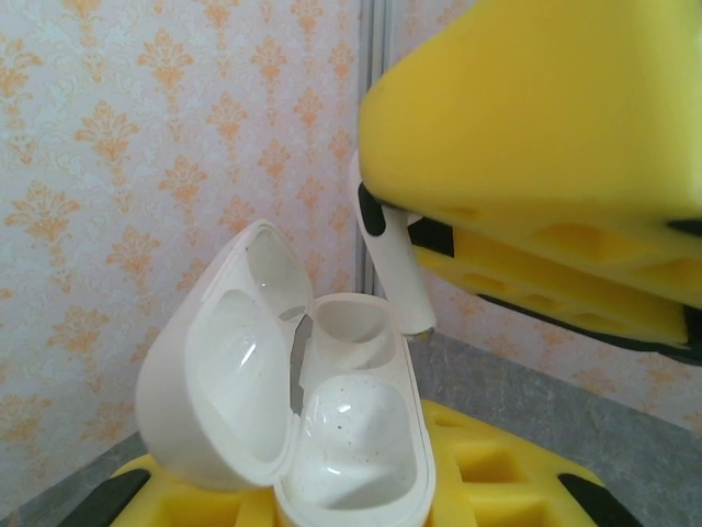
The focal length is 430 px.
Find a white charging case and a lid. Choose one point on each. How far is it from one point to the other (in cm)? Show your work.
White charging case: pixel (249, 403), depth ~ 6.0 cm
Lid: pixel (249, 379), depth ~ 6.3 cm
Difference across the image ~ 0.3 cm
Depth difference = 6.3 - 6.0 = 0.3 cm
Distance = sqrt(difference across the image**2 + depth difference**2) = sqrt(0.3**2 + 0.3**2) = 0.4 cm
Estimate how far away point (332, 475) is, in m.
0.06
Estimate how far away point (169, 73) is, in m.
0.44
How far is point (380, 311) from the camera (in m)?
0.10
